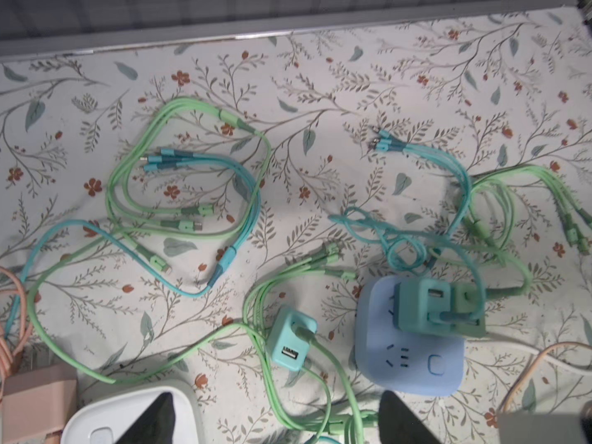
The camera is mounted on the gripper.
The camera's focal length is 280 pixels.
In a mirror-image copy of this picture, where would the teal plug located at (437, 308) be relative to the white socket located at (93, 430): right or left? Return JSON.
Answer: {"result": "left"}
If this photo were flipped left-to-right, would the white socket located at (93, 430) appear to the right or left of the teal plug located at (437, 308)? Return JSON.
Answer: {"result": "right"}
